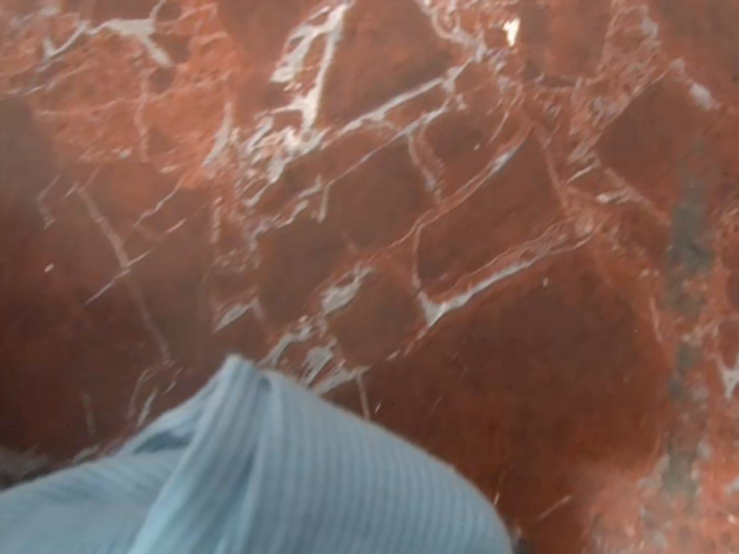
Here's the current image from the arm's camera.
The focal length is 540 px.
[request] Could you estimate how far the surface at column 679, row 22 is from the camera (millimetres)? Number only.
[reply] 123
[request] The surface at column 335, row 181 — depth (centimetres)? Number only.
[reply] 16.3
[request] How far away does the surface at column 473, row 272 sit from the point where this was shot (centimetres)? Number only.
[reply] 14.6
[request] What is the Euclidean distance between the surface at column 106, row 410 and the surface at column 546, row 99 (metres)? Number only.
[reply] 0.163
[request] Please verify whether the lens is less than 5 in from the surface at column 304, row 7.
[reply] nope
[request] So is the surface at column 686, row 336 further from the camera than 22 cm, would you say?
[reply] nope
